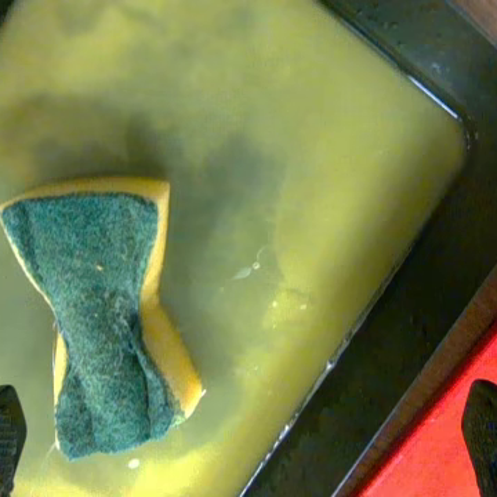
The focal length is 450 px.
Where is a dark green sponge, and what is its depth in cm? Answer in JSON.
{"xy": [82, 235], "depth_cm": 13.9}
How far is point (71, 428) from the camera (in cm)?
15.3
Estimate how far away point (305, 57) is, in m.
0.168
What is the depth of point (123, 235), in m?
0.142
